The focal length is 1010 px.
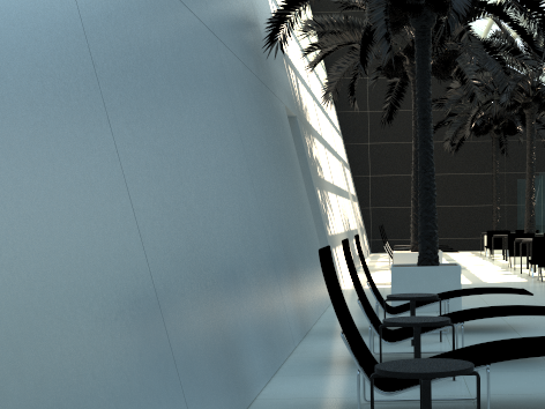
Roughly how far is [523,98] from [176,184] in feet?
72.2

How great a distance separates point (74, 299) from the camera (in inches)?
167

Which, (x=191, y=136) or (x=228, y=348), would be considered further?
(x=191, y=136)

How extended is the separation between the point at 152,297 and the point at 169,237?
2.66 ft

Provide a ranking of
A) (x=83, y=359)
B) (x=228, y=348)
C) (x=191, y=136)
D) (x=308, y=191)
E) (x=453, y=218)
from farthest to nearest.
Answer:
1. (x=453, y=218)
2. (x=308, y=191)
3. (x=191, y=136)
4. (x=228, y=348)
5. (x=83, y=359)

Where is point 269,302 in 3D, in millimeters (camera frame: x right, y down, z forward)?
(-29, 921, 9542)

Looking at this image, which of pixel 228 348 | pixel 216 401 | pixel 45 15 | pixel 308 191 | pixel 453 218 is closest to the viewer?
pixel 45 15

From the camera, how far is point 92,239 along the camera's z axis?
4.72 metres

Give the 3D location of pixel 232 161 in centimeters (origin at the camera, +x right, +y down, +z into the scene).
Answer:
(-36, -39, 958)

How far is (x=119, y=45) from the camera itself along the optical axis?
632 centimetres

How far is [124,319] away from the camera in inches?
190

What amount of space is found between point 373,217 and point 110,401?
116ft

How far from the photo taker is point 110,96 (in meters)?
5.76

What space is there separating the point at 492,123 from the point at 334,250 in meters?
17.4

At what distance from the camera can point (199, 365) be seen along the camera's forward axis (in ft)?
19.9

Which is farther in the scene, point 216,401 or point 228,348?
point 228,348

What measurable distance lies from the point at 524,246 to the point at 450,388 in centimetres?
1888

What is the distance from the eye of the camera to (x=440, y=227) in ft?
128

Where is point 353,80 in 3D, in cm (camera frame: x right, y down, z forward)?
(174, -259, 2173)

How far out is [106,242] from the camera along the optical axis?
4919 mm

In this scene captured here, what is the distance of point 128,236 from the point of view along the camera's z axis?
5330mm

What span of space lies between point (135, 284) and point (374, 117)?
34.6 metres

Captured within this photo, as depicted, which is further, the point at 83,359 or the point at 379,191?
the point at 379,191
